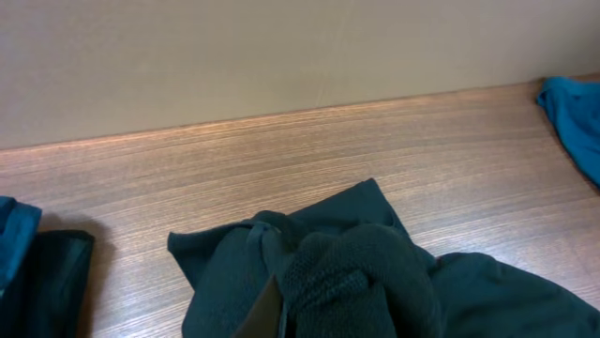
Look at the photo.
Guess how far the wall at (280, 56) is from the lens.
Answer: 38.1 centimeters
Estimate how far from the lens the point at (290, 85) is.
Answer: 43.3 centimeters
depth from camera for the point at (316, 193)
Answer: 41.5 centimeters
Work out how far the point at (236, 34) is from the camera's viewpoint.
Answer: 33.6 centimeters
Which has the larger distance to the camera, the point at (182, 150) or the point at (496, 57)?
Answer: the point at (496, 57)
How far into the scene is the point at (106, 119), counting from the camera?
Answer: 39.2 centimeters
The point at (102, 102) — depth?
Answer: 36.8 centimeters
